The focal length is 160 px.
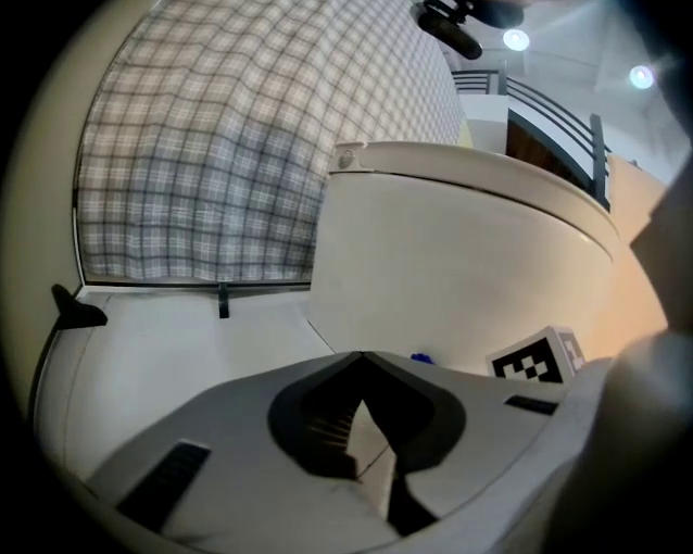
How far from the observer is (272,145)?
356 millimetres

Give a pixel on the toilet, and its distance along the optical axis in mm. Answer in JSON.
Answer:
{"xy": [467, 237], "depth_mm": 179}

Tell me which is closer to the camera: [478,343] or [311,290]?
[478,343]

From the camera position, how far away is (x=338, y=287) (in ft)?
1.198

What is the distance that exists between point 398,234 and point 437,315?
0.140 meters

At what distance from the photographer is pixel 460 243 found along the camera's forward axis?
18.7 cm

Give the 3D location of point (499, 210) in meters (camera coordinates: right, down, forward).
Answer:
(0.187, -0.083, 0.146)

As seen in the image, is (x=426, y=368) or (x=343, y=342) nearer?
(x=426, y=368)

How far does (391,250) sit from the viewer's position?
0.263 m

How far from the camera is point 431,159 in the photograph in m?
0.192

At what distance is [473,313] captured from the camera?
18.1 cm

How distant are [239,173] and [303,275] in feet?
1.295

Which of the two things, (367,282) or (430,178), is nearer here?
(430,178)

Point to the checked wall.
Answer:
[216,151]

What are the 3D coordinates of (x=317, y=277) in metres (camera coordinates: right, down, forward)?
(-0.074, 0.001, 0.419)

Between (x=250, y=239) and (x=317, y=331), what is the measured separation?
332 millimetres

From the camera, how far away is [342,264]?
1.147 feet

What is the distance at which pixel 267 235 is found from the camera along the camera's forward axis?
47.1cm

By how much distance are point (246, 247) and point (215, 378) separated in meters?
0.347
